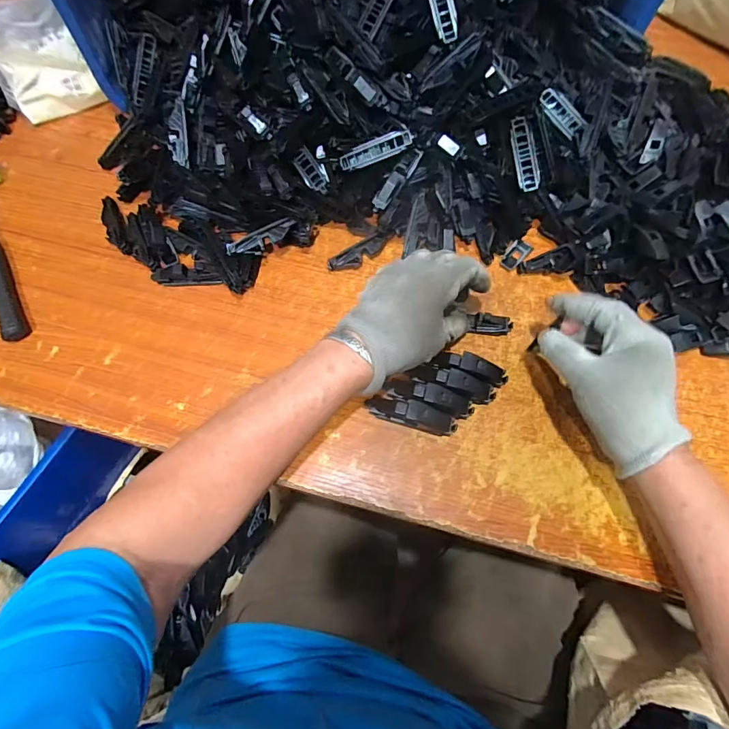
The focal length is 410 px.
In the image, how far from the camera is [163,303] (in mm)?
415

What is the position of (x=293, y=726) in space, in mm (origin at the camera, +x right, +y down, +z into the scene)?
(-60, 302, 336)

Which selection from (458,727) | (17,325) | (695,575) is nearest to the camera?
(695,575)

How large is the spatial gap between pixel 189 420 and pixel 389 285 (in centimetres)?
21.7

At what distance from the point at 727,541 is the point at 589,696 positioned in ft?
0.57

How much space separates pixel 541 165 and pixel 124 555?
49.0 cm

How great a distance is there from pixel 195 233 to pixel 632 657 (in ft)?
1.83

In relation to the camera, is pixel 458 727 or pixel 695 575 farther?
pixel 458 727

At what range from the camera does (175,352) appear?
0.39 meters

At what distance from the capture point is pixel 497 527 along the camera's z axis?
0.34 meters

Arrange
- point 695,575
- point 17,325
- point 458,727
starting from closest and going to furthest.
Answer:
1. point 695,575
2. point 458,727
3. point 17,325

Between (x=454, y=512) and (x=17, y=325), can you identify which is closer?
(x=454, y=512)

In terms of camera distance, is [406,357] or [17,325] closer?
[406,357]

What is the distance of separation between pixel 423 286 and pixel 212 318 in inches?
8.65

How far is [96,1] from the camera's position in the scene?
1.403 feet

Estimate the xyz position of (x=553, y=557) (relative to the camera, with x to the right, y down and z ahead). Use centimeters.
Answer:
(15.2, 15.6, 33.7)

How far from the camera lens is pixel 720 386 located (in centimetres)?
39.7

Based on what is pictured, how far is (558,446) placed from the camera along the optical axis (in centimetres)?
37.3

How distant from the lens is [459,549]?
47.7cm

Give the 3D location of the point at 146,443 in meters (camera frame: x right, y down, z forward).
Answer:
(-0.198, 0.071, 0.361)

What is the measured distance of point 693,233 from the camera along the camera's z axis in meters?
0.40

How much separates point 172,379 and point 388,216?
27.1 cm

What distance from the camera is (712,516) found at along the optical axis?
0.882ft
